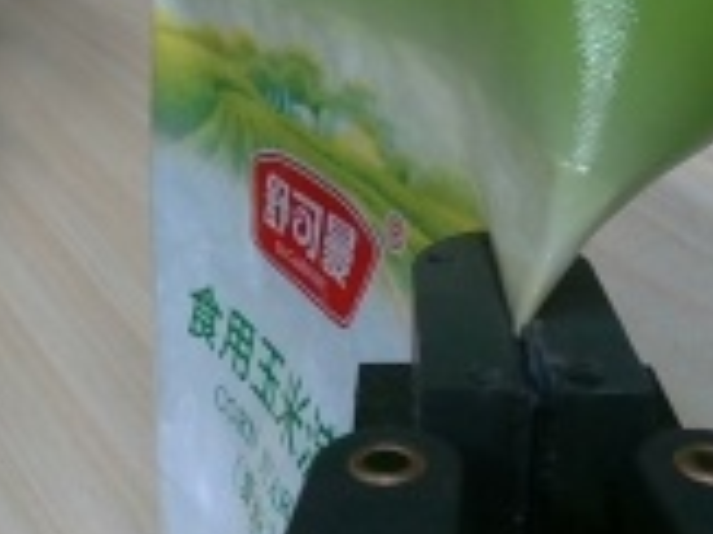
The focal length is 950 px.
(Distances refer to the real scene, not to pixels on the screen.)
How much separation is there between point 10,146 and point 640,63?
1.118 ft

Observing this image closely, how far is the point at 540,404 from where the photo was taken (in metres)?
0.079

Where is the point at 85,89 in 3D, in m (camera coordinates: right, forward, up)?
(-0.110, 0.392, 0.072)

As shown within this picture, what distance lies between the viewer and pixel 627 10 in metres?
0.090

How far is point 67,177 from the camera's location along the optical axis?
1.206 ft

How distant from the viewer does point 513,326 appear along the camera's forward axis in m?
0.091

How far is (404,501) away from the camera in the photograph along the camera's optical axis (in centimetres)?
6.7

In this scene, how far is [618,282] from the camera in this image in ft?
0.904

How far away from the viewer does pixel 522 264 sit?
9.6cm

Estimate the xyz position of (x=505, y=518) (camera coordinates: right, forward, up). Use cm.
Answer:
(1.3, 8.1, -2.2)

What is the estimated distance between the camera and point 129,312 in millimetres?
324

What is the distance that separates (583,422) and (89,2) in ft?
1.285

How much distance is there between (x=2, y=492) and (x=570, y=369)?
0.264 meters

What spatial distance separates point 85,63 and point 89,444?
0.173 metres

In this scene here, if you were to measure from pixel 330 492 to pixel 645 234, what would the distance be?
0.757 ft

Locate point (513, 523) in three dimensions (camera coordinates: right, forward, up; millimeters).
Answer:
(14, 82, -22)

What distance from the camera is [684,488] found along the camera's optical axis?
2.64 inches
